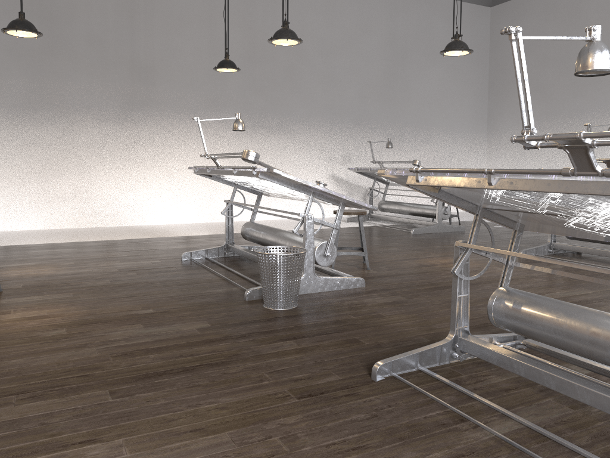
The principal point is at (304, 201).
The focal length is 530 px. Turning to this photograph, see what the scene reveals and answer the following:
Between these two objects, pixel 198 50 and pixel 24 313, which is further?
pixel 198 50

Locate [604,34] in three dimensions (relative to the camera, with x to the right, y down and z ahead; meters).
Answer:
(5.16, -2.86, 9.08)

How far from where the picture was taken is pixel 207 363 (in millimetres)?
2471

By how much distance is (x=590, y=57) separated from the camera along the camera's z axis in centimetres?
166

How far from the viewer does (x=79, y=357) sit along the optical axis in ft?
8.30

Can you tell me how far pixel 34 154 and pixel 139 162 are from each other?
1438 mm

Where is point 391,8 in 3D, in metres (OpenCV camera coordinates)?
(1.65, -3.69, 10.11)

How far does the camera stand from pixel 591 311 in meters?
2.09

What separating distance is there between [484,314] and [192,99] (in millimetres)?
6334

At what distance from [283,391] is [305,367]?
0.28 m

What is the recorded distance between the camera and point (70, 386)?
220 cm

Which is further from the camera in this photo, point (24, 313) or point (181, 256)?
point (181, 256)

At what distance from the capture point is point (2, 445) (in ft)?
5.68

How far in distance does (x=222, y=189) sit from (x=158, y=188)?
41.5 inches

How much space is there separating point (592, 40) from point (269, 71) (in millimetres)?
7695

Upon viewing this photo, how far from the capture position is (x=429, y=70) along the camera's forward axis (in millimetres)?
10628

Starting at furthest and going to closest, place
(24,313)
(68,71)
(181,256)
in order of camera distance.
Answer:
(68,71)
(181,256)
(24,313)

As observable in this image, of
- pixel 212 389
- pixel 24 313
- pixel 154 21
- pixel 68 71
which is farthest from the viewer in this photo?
pixel 154 21

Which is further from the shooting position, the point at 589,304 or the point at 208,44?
the point at 208,44

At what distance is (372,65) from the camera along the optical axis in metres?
9.98

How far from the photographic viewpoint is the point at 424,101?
10.6 metres

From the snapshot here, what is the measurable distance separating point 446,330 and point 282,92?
22.3ft

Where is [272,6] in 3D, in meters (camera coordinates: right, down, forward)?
(-0.55, -3.31, 8.97)
